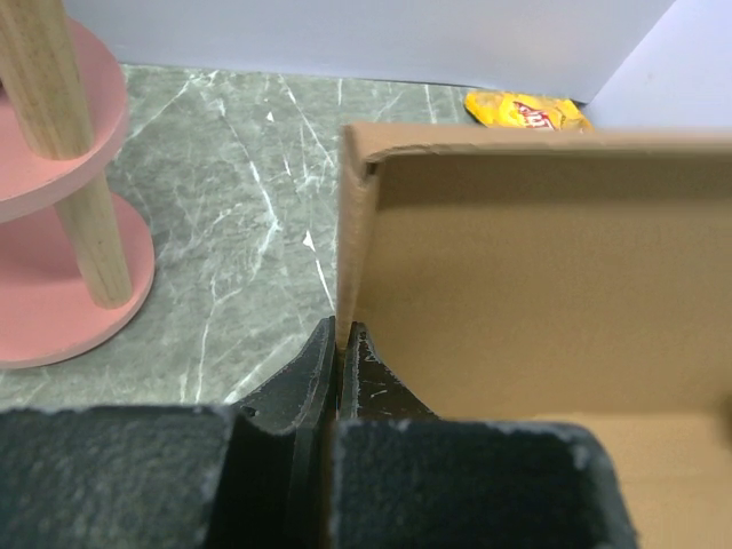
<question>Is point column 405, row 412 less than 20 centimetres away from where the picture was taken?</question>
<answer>yes</answer>
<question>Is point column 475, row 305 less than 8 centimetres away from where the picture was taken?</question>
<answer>no</answer>
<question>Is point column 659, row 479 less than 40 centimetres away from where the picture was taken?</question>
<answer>yes</answer>
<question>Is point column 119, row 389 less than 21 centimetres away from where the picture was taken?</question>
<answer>no</answer>
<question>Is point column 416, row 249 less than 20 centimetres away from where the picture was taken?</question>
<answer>yes</answer>
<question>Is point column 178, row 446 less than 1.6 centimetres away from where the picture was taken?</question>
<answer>no</answer>
